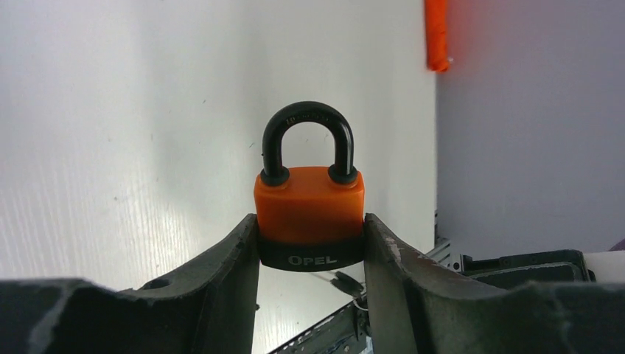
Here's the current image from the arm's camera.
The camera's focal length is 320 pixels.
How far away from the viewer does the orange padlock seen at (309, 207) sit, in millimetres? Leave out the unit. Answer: 118
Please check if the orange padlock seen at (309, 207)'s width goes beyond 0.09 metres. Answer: No.
